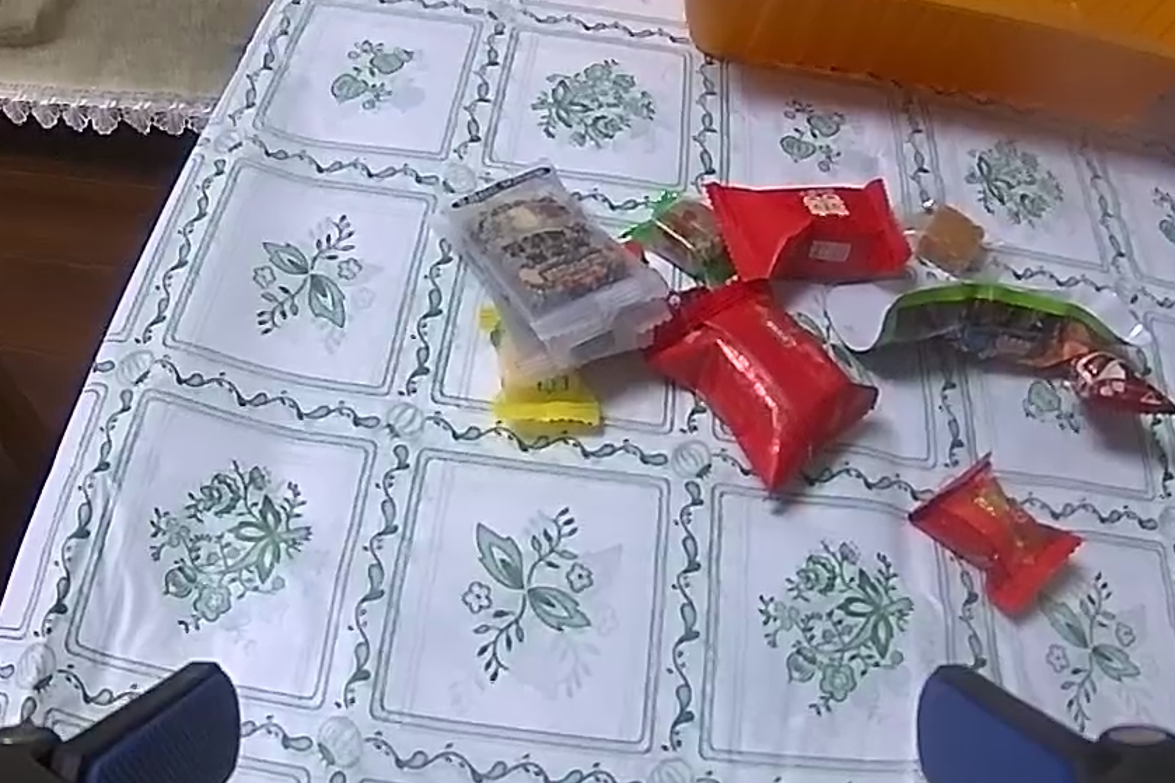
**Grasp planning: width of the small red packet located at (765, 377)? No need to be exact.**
approximately 4 centimeters

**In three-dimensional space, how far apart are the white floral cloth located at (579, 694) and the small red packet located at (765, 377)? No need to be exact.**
approximately 11 centimeters

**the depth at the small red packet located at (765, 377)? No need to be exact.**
approximately 30 centimeters

